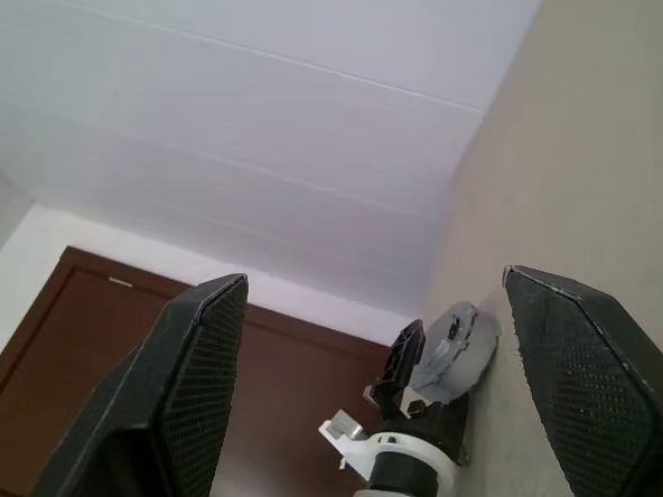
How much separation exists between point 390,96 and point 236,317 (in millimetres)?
730

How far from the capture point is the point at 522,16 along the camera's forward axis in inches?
23.34

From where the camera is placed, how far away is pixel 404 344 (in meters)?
0.369

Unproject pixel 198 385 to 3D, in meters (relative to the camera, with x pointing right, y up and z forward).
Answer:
(-0.021, -0.022, 0.071)

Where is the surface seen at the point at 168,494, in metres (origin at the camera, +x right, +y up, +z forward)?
(-0.023, -0.035, 0.063)

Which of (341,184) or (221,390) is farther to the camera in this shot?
(341,184)

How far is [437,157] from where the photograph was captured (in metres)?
0.843

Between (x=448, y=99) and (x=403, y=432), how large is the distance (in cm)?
59.2

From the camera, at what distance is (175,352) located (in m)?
0.067

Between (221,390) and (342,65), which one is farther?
(342,65)

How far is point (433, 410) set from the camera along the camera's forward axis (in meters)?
0.337

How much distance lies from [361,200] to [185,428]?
3.039ft

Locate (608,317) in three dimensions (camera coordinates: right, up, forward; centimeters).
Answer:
(4.4, -1.1, 7.0)

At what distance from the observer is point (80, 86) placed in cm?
88.6

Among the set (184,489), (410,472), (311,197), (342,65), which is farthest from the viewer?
(311,197)

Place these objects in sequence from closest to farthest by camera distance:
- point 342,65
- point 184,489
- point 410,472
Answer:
1. point 184,489
2. point 410,472
3. point 342,65

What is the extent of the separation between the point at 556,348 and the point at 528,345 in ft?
0.039

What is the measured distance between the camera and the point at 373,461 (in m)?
0.318

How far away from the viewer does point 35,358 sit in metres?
1.082

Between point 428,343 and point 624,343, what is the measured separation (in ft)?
1.097

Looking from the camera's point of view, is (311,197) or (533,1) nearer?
(533,1)

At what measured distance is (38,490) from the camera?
0.173ft

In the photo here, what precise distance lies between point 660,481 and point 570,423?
0.017 metres
